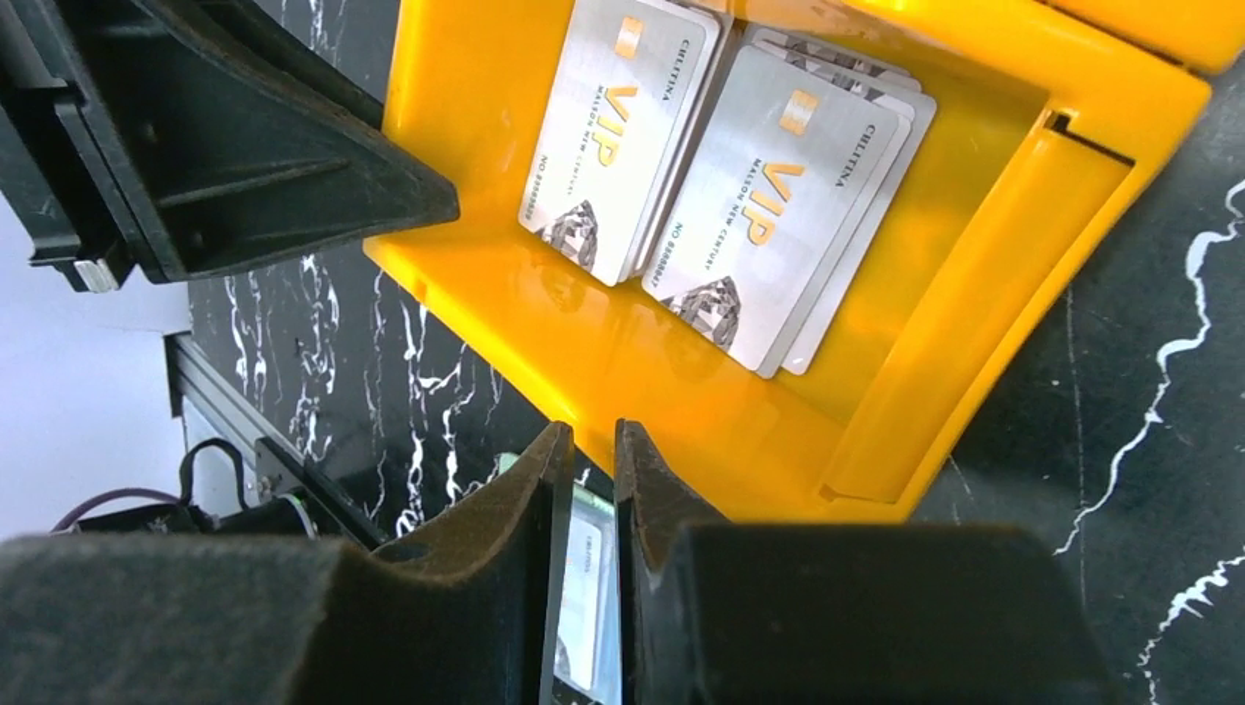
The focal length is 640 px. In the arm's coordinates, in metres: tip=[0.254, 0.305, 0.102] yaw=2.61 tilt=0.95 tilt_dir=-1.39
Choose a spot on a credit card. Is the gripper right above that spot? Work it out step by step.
Credit card: at (797, 138)
Spot straight below the gripper: (703, 395)
Offset right in the image ≈ 0.011 m
Offset up in the image ≈ 0.072 m
Image right, in the arm's axes = (cos(yaw), sin(yaw)) = (cos(2.61), sin(2.61)) = (-0.862, 0.507)
Image up, in the arm's axes = (-sin(yaw), cos(yaw)) = (-0.507, -0.862)
Move = offset right × image right + offset up × image up = 0.011 × (-0.862, 0.507) + 0.072 × (-0.507, -0.862) = (-0.046, -0.056) m
Target = tip + move = (0.254, 0.305) + (-0.046, -0.056) = (0.208, 0.249) m
Distance to move = √((-0.046)² + (-0.056)²) = 0.072 m
Lined up (within 0.02 m)? 0.072 ≥ 0.02, so no
